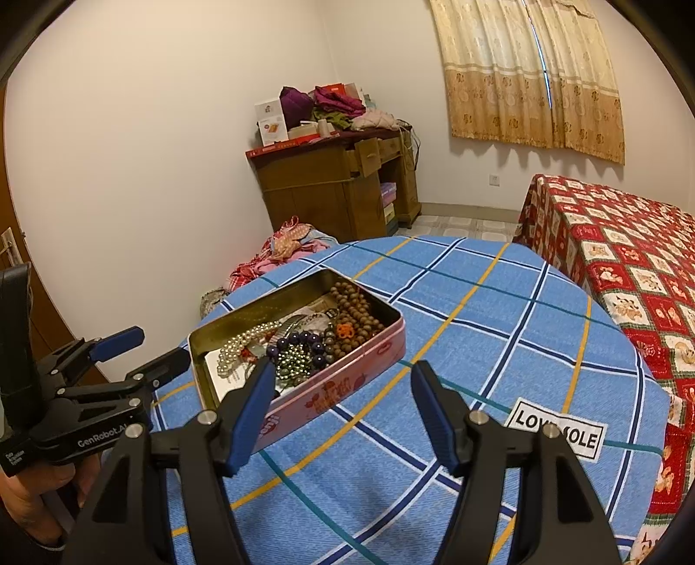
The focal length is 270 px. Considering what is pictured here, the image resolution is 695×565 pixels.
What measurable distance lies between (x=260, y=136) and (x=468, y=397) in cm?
159.8

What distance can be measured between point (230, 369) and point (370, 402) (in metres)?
0.161

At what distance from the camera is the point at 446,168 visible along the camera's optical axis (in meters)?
1.874

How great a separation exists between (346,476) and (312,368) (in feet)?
0.349

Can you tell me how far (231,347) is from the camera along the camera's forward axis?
304mm

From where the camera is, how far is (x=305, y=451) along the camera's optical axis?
0.191 metres

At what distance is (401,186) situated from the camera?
1809 millimetres

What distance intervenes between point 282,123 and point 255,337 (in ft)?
4.220

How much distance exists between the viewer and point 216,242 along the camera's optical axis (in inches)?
48.32

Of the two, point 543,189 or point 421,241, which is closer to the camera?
point 421,241

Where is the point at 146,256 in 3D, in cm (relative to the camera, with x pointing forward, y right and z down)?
(91.0, -82.2, -17.2)

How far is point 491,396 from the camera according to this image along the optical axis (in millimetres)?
193

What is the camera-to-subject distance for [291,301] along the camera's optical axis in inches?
13.42

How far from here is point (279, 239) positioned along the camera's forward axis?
1228 mm

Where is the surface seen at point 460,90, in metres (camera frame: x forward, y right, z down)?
(1.362, 0.886, -1.512)

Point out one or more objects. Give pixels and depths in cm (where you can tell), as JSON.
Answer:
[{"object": "open pink tin", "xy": [339, 387], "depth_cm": 22.1}, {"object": "blue plaid tablecloth", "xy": [500, 339], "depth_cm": 23.6}, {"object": "pearl necklace", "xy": [243, 341]}, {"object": "wooden desk", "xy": [339, 183], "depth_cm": 116.1}, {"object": "red patterned bed", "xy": [617, 270]}]

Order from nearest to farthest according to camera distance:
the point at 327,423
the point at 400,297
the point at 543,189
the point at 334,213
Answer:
the point at 327,423 → the point at 400,297 → the point at 543,189 → the point at 334,213

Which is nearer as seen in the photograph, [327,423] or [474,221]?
[327,423]
